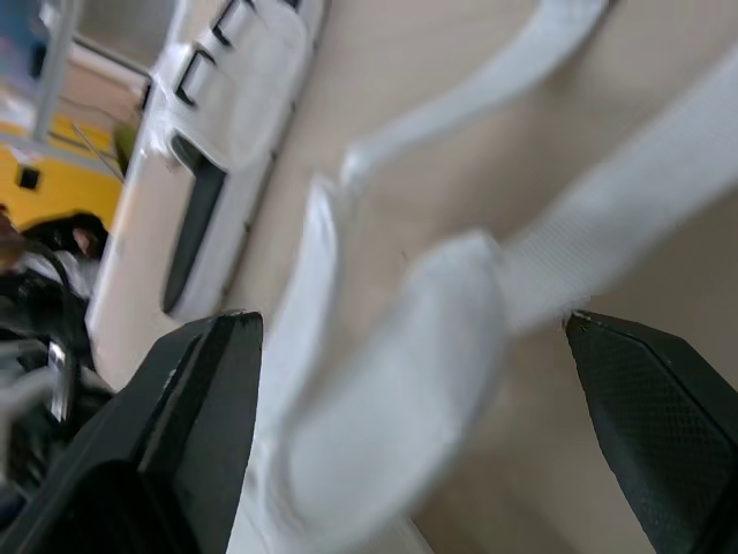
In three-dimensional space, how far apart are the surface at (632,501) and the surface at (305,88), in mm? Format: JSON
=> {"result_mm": 285}
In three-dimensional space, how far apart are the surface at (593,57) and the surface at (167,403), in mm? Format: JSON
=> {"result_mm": 146}
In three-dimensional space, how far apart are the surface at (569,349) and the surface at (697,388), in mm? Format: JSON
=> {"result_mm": 34}
